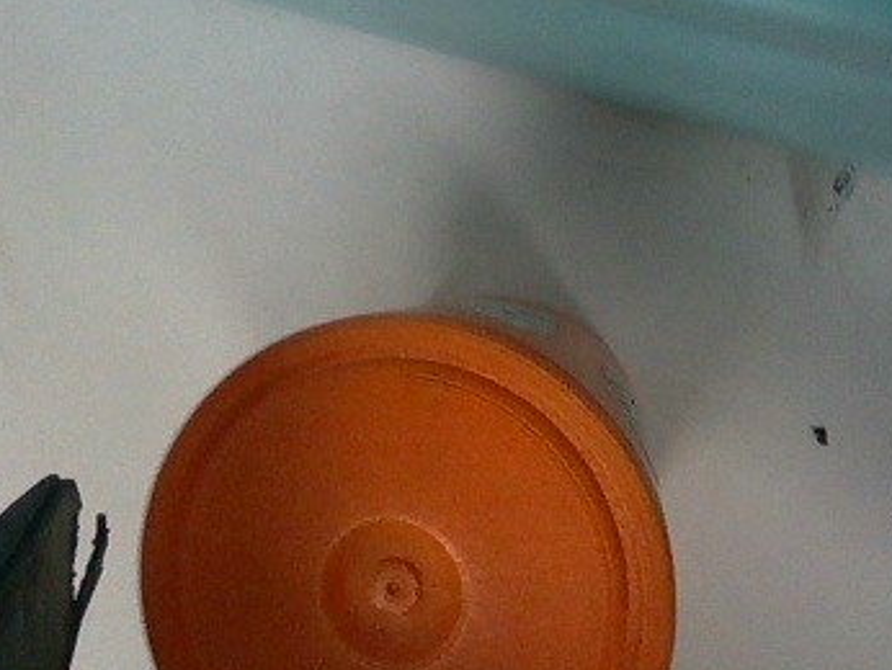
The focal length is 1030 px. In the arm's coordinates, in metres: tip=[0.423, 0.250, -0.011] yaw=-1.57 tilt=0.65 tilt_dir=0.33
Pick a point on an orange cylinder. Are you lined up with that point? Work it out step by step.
Orange cylinder: pixel (406, 557)
Spot straight below the gripper: (451, 484)
Offset right in the picture ≈ -0.001 m
Offset up in the picture ≈ -0.005 m
Picture right, in the arm's axes = (cos(yaw), sin(yaw)) = (cos(-1.57), sin(-1.57)) = (0.001, -1.000)
Picture up, in the arm's axes = (-sin(yaw), cos(yaw)) = (1.000, 0.001)
Move = offset right * picture right + offset up * picture up = -0.001 * (0.001, -1.000) + (-0.005) * (1.000, 0.001) = (-0.005, 0.001) m
Target = tip + move = (0.423, 0.250) + (-0.005, 0.001) = (0.418, 0.251) m
Distance to move = sqrt((-0.005)^2 + 0.001^2) = 0.005 m
Lined up (within 0.02 m)? 0.005 < 0.02, so yes
